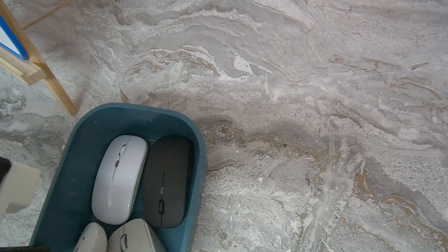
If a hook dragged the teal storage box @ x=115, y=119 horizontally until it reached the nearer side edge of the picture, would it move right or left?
left
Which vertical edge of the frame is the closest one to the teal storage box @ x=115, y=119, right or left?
left
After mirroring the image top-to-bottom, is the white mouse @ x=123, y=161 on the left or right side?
left
